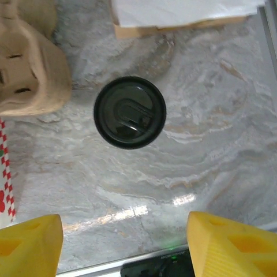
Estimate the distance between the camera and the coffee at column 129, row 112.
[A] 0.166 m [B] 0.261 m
[B]
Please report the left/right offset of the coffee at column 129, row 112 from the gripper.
right by 0.008 m
